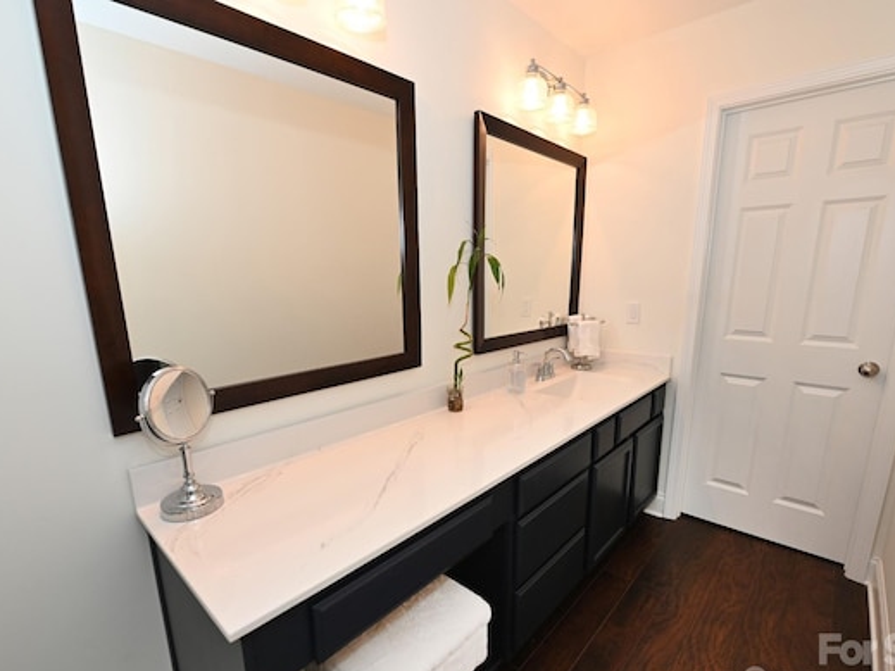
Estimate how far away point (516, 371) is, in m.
2.045
